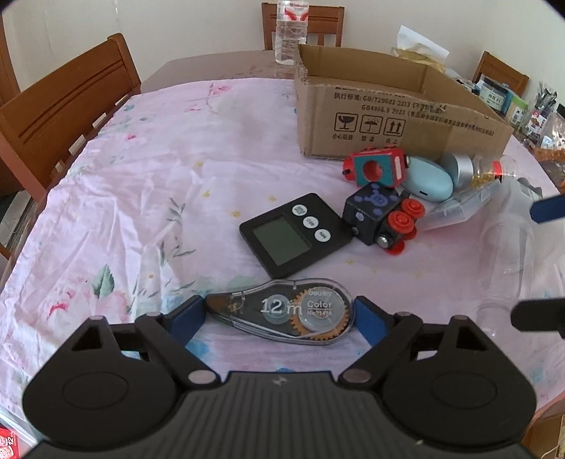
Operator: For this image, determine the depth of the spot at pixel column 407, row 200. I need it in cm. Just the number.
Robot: 17.7
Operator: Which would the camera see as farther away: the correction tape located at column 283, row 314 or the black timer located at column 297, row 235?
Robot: black timer
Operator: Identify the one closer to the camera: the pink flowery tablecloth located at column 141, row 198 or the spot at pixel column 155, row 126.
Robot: pink flowery tablecloth located at column 141, row 198
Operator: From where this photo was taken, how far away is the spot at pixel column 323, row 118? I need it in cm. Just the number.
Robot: 20.9
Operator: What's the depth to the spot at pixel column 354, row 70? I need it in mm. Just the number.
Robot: 371
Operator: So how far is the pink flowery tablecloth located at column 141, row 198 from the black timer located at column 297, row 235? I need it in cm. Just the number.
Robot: 14.0
